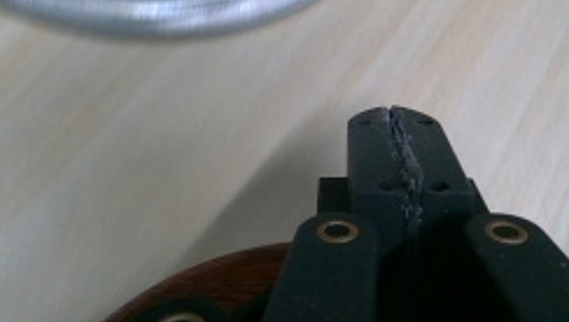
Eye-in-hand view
What's the camera's distance to the point at x=339, y=138, in cm? Return JSON.
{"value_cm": 12.4}
which is nearer, the point at x=383, y=220 or the point at x=329, y=36
Return JSON.
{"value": "point at x=383, y=220"}
Say how far the point at x=383, y=220 is from the point at x=313, y=274. (in cm) Return JSON.
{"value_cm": 1.8}
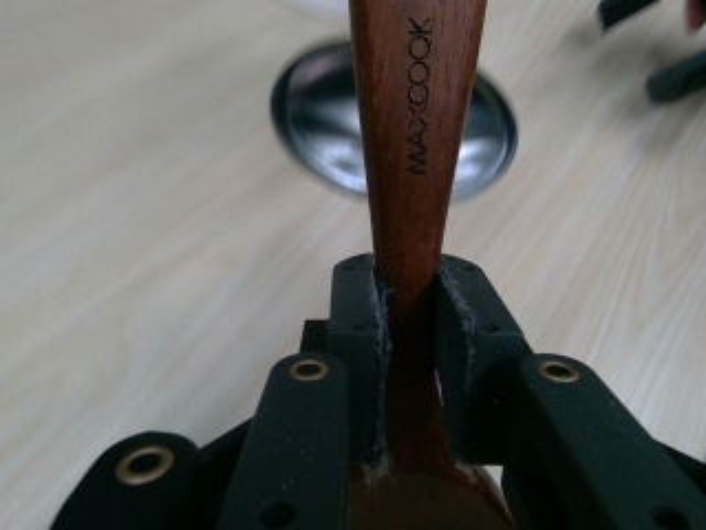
What's the camera's distance to the point at x=667, y=45, in cm? Return JSON.
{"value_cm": 36.4}
which is nearer, the point at x=623, y=389 or the point at x=678, y=157
Return JSON.
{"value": "point at x=623, y=389"}
Say how far the point at x=537, y=438 is from the point at x=38, y=175. (in cm) Return JSON.
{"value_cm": 25.3}
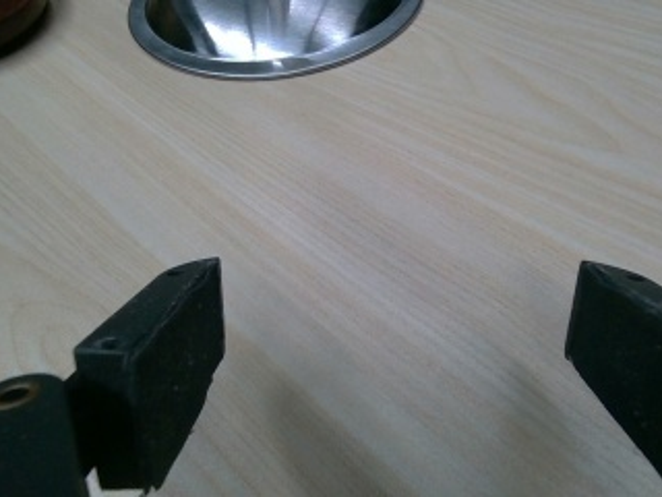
What's the camera's distance to the point at x=503, y=212, in cm? Return JSON.
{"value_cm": 14.1}
Say how far the point at x=658, y=257 is from the point at x=127, y=280. (in cm) Return JSON.
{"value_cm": 15.8}
